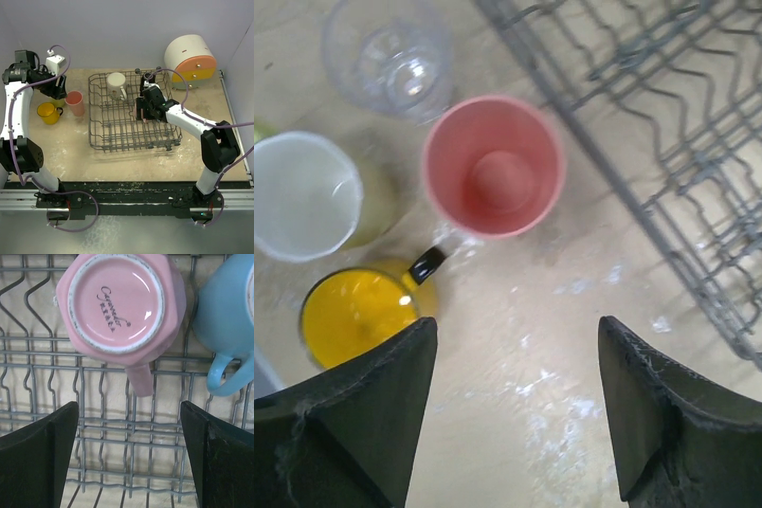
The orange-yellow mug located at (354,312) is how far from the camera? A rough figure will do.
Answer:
0.39 m or so.
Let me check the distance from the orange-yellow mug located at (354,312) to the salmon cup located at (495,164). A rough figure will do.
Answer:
Somewhere around 0.19 m.
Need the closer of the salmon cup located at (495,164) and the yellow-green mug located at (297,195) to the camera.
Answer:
The yellow-green mug is nearer.
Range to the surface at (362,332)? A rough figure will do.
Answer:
Its depth is about 0.38 m.
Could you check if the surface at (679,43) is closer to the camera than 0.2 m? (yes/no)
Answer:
No.
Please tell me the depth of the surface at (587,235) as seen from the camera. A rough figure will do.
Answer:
It's roughly 0.38 m from the lens.
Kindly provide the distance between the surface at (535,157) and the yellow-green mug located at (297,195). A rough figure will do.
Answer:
Straight line: 0.19 m.
